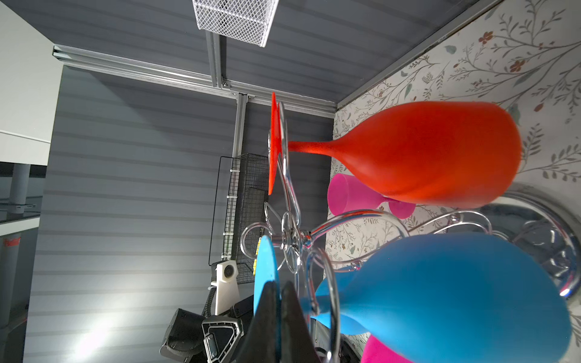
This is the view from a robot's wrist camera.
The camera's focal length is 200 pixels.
the surface at column 291, row 330 camera range (millimetres): 65
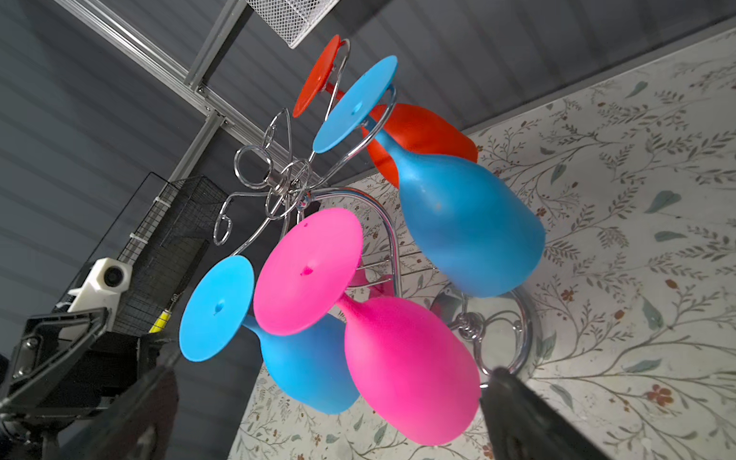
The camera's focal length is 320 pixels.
the surface at column 511, row 167 camera range (millimetres): 534
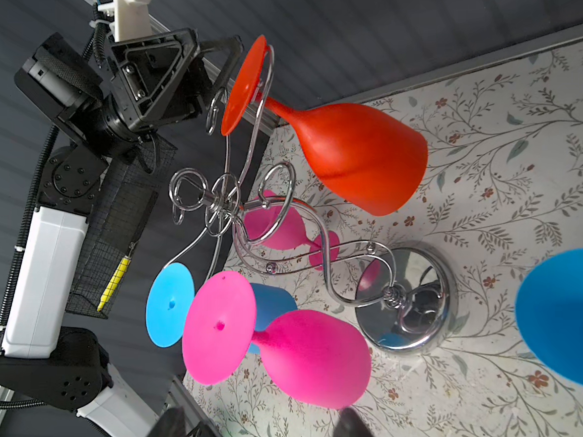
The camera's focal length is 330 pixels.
the surface at column 45, row 370 camera range (millimetres): 368
